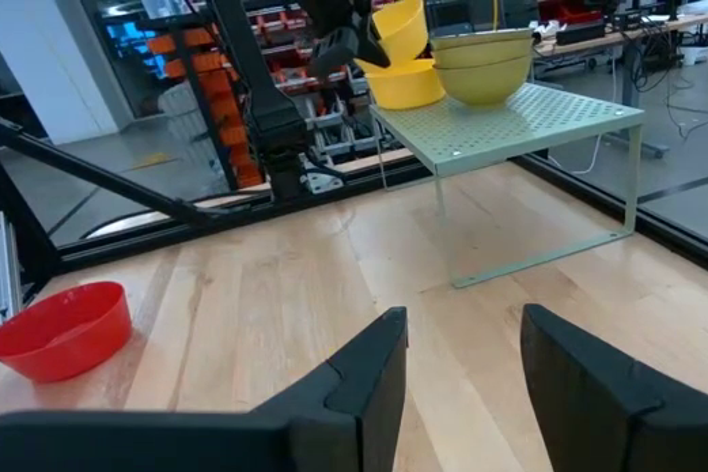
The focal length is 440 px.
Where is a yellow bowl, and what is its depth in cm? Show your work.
Location: (480, 86)
Endpoints: (444, 88), (526, 77)
Size in pixels = sqrt((526 - 444)**2 + (88 - 77)**2) = 83 px
Physical size ~ 9.6 cm
Depth = focal length * physical size / size in pixels = 440 * 9.6 / 83 = 50.9 cm
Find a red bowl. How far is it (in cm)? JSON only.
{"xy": [84, 342], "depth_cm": 41.6}
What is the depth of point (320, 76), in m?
0.469
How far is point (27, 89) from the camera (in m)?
4.157
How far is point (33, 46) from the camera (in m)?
4.042
